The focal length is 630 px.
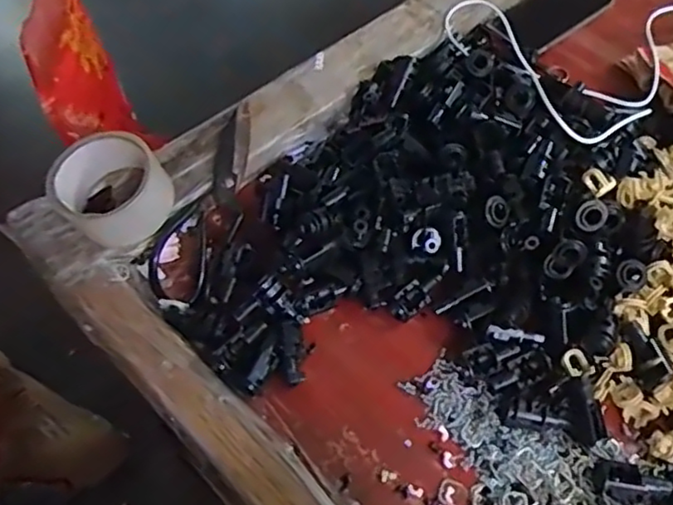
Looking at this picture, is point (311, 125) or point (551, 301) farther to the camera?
point (311, 125)

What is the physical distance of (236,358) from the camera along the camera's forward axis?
0.514 meters

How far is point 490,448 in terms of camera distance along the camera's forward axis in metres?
0.484

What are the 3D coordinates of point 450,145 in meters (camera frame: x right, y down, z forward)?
(0.105, -0.098, 0.571)

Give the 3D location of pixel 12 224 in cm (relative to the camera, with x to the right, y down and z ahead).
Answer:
(-28.7, -2.5, 57.2)

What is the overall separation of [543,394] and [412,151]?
0.249 m

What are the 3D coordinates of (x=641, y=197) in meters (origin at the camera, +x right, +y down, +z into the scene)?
(0.265, -0.048, 0.531)

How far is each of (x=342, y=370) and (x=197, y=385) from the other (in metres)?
0.117

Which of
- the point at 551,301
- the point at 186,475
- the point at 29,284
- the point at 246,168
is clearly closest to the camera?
the point at 551,301

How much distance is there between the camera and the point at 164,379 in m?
0.501

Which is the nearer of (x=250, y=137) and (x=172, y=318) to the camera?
(x=172, y=318)

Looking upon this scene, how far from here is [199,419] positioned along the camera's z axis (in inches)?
19.29

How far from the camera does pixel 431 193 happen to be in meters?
0.553

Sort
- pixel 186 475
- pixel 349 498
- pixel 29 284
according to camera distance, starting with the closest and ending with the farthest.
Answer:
pixel 349 498 < pixel 186 475 < pixel 29 284

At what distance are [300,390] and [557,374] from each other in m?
0.209

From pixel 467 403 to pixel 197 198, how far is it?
0.300 meters

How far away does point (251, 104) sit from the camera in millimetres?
635

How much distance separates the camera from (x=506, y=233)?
0.538 metres

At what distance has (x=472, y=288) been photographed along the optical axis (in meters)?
0.537

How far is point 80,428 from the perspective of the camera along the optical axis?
44.98 inches

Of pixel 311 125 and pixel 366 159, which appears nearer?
pixel 366 159

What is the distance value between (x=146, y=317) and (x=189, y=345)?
42 millimetres

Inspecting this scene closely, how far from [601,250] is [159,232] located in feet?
1.273
